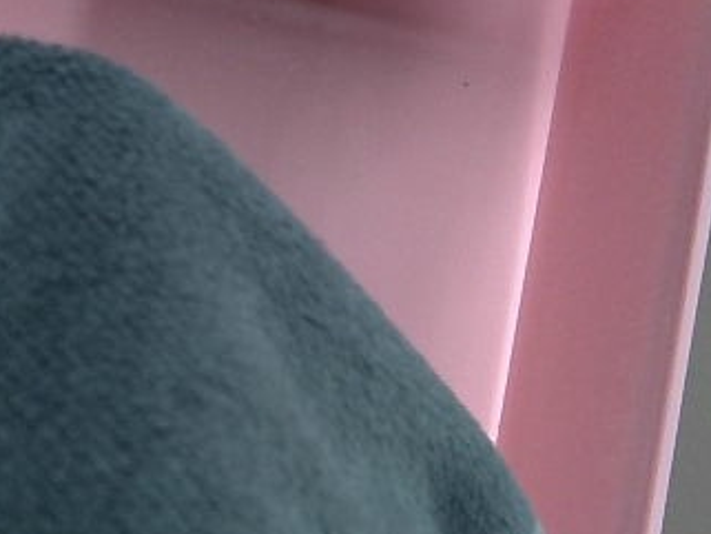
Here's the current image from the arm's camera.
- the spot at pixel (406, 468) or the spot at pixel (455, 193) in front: the spot at pixel (406, 468)
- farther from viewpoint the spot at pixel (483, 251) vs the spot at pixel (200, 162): the spot at pixel (483, 251)
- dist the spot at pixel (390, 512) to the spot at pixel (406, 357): 2.7 centimetres
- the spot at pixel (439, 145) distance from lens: 35.5 centimetres
